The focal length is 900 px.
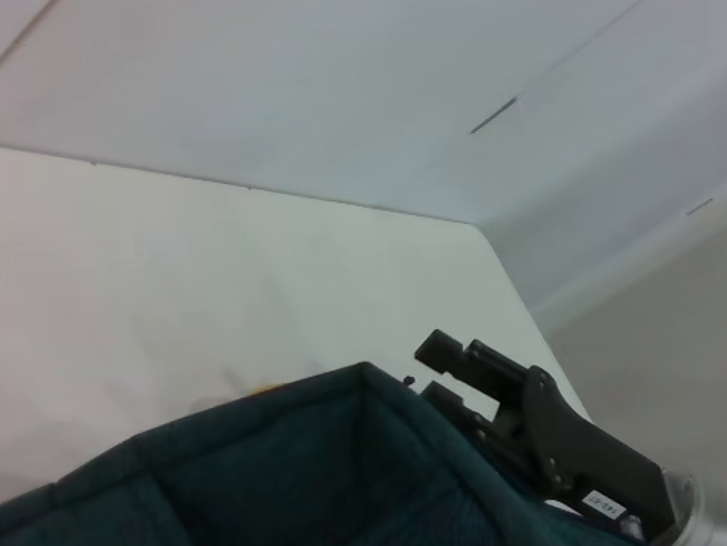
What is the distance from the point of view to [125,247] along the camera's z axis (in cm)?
48.2

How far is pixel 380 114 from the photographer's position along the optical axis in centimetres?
60.0

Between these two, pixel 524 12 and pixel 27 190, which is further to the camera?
pixel 524 12

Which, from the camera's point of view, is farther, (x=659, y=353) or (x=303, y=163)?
(x=659, y=353)

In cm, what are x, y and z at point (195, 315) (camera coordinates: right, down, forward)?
(-9.1, 2.3, 49.5)

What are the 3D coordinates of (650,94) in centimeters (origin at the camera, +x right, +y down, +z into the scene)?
(25.0, -15.6, 78.9)

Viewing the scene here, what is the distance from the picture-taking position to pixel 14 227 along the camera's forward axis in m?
0.43

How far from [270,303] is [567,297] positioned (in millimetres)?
1021

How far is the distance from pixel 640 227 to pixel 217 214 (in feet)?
2.77

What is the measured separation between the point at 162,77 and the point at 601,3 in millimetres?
301

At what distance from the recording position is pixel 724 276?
1571 millimetres

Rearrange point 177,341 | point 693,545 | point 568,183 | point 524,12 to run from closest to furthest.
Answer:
1. point 693,545
2. point 177,341
3. point 524,12
4. point 568,183

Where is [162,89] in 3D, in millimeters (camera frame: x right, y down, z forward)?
(-102, -93, 469)

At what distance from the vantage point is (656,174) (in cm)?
104.2

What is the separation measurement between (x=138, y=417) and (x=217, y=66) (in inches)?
7.18

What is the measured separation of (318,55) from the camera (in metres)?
0.50

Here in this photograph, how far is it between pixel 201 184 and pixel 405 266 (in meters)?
0.22

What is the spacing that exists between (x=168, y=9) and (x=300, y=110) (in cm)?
14.2

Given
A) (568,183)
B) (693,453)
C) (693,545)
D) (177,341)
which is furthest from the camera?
(693,453)

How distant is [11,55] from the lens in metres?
0.40

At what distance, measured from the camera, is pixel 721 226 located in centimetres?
154.6

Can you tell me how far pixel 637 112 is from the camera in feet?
2.69
